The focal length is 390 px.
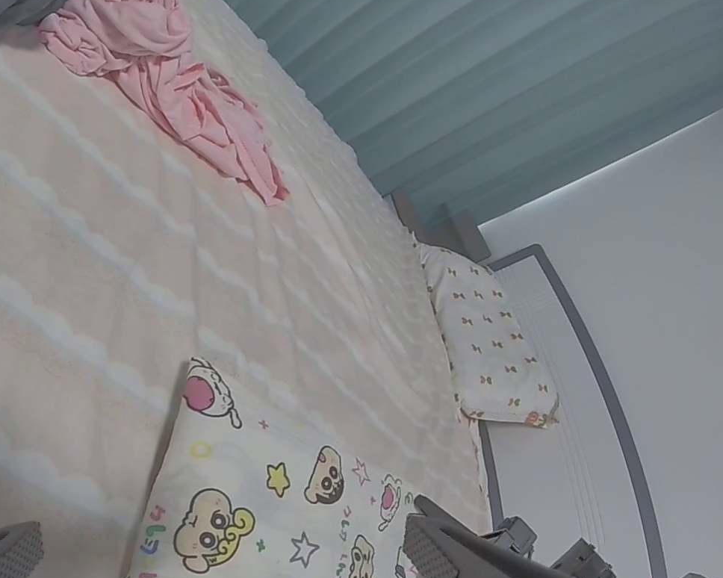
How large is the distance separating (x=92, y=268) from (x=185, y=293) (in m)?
0.081

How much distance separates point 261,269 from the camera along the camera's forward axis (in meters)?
0.400

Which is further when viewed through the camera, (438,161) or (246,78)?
(438,161)

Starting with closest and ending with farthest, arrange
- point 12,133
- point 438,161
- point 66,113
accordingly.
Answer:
point 12,133 → point 66,113 → point 438,161

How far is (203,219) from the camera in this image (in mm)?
347

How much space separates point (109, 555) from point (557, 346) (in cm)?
146.7

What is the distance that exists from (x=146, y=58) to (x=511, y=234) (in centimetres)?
172.9

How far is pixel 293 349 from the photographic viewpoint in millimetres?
384

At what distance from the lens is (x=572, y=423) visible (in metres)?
1.165

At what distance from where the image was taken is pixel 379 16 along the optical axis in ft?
4.107

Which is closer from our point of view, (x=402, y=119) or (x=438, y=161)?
(x=402, y=119)

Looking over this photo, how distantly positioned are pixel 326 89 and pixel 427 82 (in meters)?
0.378

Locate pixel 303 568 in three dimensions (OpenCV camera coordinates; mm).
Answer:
(-25, 178, 211)

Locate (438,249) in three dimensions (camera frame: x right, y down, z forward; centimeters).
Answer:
(27.6, -14.0, 144.8)

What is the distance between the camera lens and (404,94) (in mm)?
1461

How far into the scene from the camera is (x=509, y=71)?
4.732 ft

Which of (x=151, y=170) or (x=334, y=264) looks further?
(x=334, y=264)

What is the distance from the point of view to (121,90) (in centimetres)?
32.0

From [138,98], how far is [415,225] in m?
1.527

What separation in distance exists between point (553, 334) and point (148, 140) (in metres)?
1.419

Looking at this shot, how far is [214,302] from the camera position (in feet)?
1.004

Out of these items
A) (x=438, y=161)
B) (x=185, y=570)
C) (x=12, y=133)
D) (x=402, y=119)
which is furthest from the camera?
(x=438, y=161)

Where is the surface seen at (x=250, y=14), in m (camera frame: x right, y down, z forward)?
(-0.307, -0.958, 1.168)
